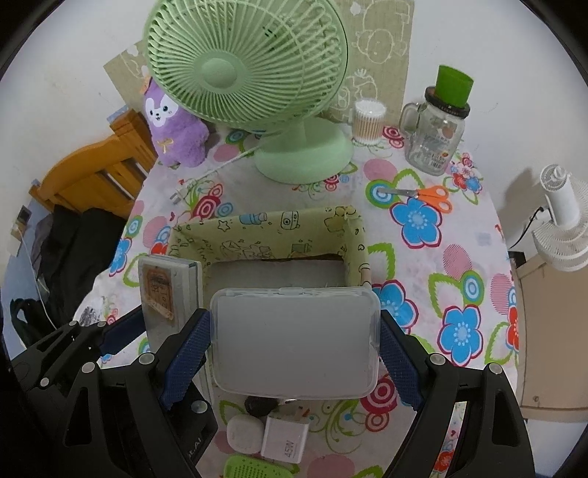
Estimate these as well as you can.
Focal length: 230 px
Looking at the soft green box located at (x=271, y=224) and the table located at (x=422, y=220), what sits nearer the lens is the soft green box.
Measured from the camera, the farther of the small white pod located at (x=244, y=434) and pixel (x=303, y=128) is pixel (x=303, y=128).
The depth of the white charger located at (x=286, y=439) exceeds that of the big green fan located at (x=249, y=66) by 43 mm.
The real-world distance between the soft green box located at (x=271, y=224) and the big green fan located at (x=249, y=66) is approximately 151 mm.
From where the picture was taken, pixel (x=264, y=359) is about 102 mm away.
